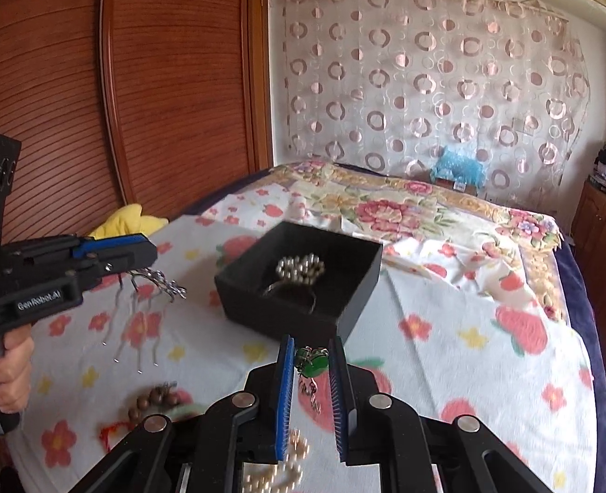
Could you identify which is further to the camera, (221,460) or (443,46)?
(443,46)

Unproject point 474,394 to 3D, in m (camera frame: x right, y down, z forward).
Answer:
(0.152, 0.126, 0.194)

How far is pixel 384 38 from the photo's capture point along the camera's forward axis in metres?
1.530

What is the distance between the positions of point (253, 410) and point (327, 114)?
2.236 metres

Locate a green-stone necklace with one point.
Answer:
(310, 366)

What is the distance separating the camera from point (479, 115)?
59.27 inches

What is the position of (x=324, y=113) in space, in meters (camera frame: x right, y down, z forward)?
(0.158, -1.023, 2.032)

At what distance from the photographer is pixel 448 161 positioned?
68.79 inches

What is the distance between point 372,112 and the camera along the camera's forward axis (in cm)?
186.2

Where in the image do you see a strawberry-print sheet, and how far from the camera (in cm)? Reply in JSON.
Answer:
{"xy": [452, 380], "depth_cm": 21.1}

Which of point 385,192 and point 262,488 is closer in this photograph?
point 262,488

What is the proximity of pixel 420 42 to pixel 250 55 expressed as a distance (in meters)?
1.151

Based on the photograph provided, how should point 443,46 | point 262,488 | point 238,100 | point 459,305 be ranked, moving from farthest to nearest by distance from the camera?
point 443,46, point 238,100, point 459,305, point 262,488

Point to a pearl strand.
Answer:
(301, 266)

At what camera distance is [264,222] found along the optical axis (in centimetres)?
98.4

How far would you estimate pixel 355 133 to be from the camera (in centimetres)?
200.4

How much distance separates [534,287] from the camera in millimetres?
686

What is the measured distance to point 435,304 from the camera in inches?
11.56

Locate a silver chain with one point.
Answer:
[158, 281]

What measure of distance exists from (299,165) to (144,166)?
818 millimetres

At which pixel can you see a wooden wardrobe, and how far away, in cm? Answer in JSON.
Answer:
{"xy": [126, 99], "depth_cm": 71.8}

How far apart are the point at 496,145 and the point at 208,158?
176.6 cm
